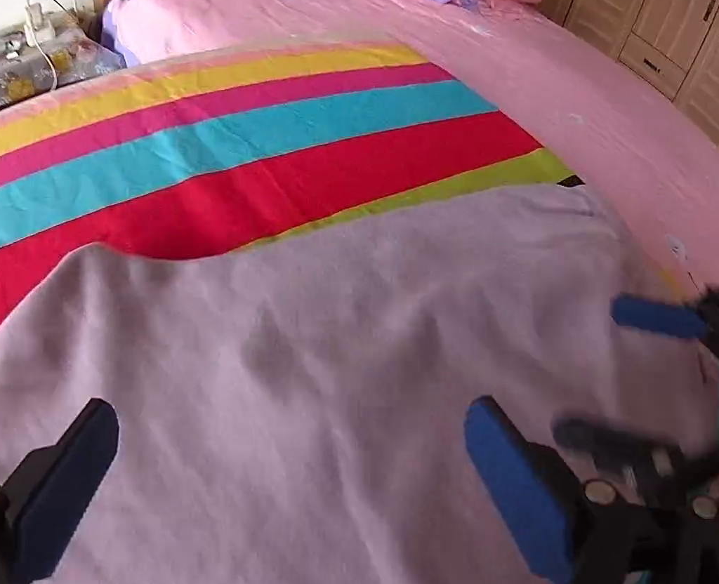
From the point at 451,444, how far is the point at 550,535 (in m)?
0.108

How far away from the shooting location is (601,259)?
0.264 metres

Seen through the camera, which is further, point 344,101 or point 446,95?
point 446,95

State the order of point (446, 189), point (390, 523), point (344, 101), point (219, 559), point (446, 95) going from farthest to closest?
1. point (446, 95)
2. point (344, 101)
3. point (446, 189)
4. point (390, 523)
5. point (219, 559)

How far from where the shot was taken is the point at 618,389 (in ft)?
0.715

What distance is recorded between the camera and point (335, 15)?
0.797 metres

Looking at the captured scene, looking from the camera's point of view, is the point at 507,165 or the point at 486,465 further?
the point at 507,165

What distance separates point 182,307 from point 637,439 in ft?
0.657

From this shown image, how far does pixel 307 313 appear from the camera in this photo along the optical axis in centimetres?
20.0

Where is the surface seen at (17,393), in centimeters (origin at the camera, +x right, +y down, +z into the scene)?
(-14.1, 4.4, 13.7)

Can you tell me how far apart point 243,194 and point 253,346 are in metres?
0.111

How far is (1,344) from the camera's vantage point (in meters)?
0.140

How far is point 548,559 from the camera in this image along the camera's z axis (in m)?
0.068

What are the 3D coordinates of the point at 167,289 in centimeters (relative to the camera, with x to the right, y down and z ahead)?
(-8.8, -0.1, 18.7)

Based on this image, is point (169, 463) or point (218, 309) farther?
point (218, 309)

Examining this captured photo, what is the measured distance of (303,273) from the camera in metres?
0.213

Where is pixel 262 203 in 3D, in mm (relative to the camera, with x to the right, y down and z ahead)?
(-58, -53, 253)

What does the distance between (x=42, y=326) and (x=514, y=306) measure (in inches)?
9.15

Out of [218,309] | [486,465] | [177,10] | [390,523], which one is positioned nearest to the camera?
[486,465]

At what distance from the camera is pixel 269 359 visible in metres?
0.182

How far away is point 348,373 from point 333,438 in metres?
0.030

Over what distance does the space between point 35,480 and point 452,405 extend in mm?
163

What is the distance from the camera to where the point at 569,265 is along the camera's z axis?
0.828ft
